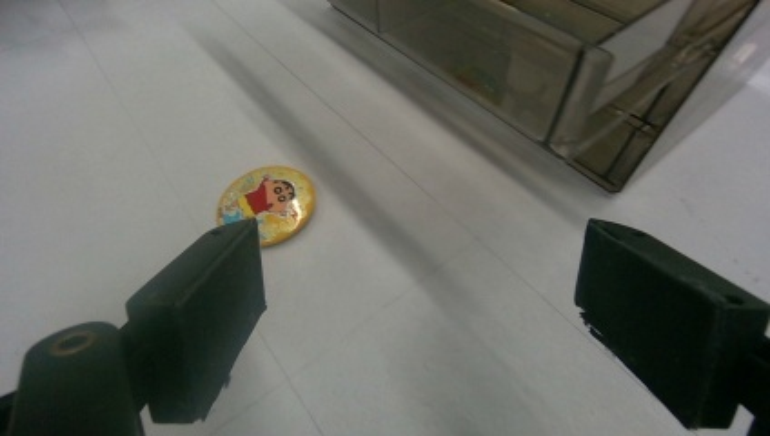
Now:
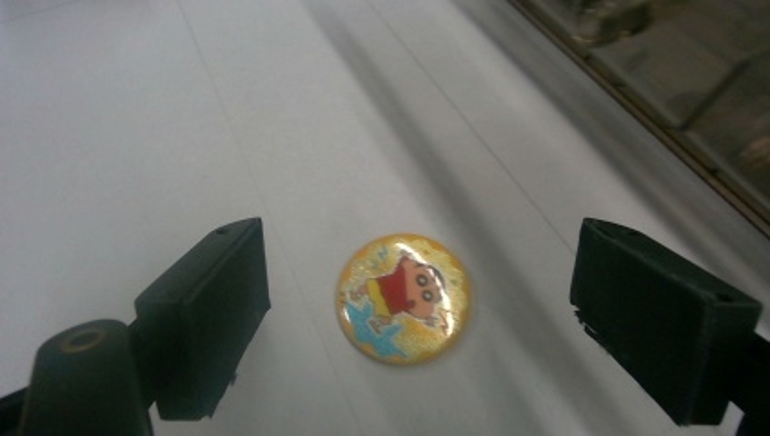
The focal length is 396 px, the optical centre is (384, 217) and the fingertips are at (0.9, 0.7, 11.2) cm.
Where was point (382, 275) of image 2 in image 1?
[249, 192]
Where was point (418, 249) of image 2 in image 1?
[275, 172]
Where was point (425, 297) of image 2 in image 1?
[280, 199]
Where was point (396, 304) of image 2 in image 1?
[259, 207]
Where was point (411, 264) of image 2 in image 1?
[271, 182]
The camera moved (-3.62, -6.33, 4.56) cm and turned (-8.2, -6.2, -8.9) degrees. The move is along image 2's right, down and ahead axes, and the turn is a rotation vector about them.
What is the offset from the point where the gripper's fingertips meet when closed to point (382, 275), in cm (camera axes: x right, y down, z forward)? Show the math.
Same point in image 1: (249, 192)
Lens distortion: small
With the camera's turn undone = (249, 192) rotated by (8.2, 6.2, 8.9) degrees = (302, 119)
Disparity in y = 119 - 275 = -156 px
Pixels from centre = 119 - 217 = -98 px
Depth = (focal length · move down - pixels from centre · move ahead) / disparity = (396 · (-6.33) - (-98) · 4.56) / (-156) = (-2506.68 - (-446.88)) / (-156) = -2059.8 / (-156) = 13.2 cm
Right of the camera = (x - centre x) · depth / focal length = (382 - 384) · 13.2 / 396 = -0.1 cm
Down from the camera = (y - centre y) · depth / focal length = (275 - 217) · 13.2 / 396 = 1.9 cm
From the fingertips = (right, down, depth) - fingertips = (-0.1, 1.9, 13.2) - (0.9, 0.7, 11.2) = (-1.0, 1.2, 2.0) cm
Would the fingertips close on that exact spot? no
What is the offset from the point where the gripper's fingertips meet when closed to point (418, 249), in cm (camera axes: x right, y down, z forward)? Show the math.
Same point in image 1: (275, 172)
Lens distortion: small
With the camera's turn undone = (275, 172) rotated by (8.2, 6.2, 8.9) degrees = (330, 102)
Disparity in y = 102 - 249 = -147 px
Pixels from centre = 102 - 217 = -115 px
Depth = (focal length · move down - pixels from centre · move ahead) / disparity = (396 · (-6.33) - (-115) · 4.56) / (-147) = (-2506.68 - (-524.4)) / (-147) = -1982.28 / (-147) = 13.5 cm
Right of the camera = (x - centre x) · depth / focal length = (418 - 384) · 13.5 / 396 = 1.2 cm
Down from the camera = (y - centre y) · depth / focal length = (249 - 217) · 13.5 / 396 = 1.1 cm
From the fingertips = (right, down, depth) - fingertips = (1.2, 1.1, 13.5) - (0.9, 0.7, 11.2) = (0.3, 0.4, 2.3) cm
Would the fingertips close on that exact spot? no
